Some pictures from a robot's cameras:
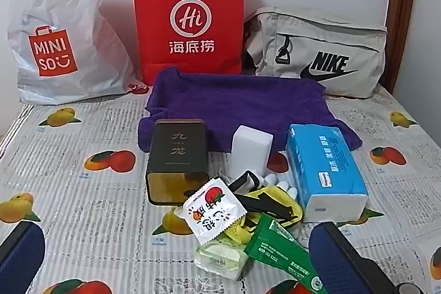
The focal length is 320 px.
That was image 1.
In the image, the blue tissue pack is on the right.
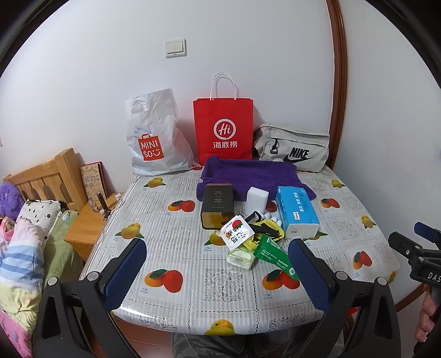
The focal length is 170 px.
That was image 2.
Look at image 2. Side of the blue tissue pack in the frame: right.
